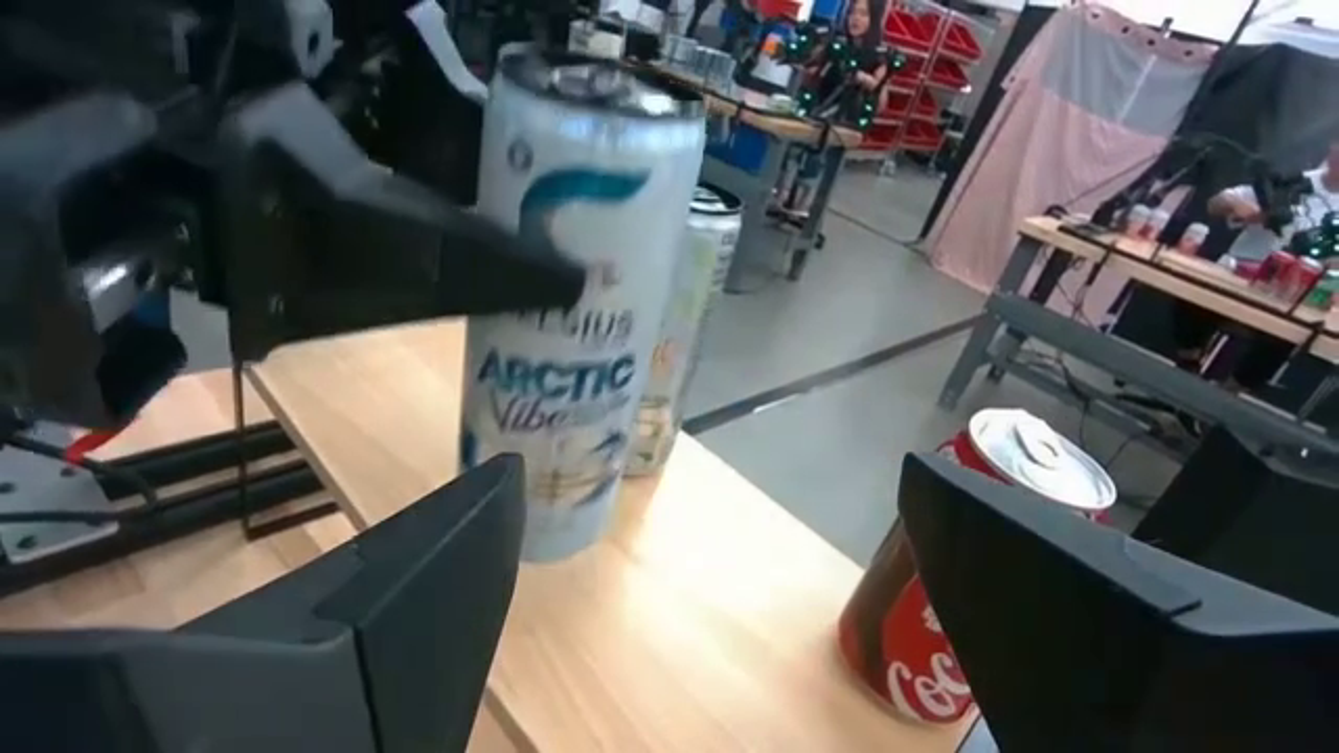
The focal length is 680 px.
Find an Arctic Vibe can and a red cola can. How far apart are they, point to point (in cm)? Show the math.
Arctic Vibe can: pixel (593, 126), depth ≈ 15.6 cm
Red cola can: pixel (1011, 448), depth ≈ 24.4 cm
Gap in the image plane ≈ 16.4 cm
Depth gap = 24.4 - 15.6 = 8.8 cm
Distance = √(gap in the image plane² + depth gap²) = √(16.4² + 8.8²) = 18.6 cm
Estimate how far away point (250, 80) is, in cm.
16.6
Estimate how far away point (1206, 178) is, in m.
2.82
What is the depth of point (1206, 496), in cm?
188.0
